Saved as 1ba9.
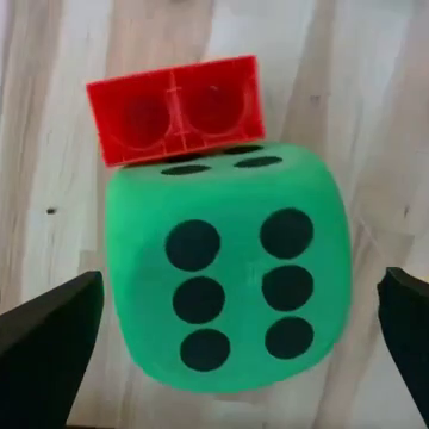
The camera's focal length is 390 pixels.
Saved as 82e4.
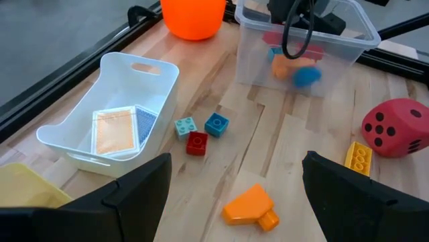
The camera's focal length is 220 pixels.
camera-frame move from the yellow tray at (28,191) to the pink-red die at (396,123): 21.9 inches right, 3.5 inches up and 3.1 inches forward
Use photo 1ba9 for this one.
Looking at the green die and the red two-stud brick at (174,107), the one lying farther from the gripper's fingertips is the red two-stud brick.
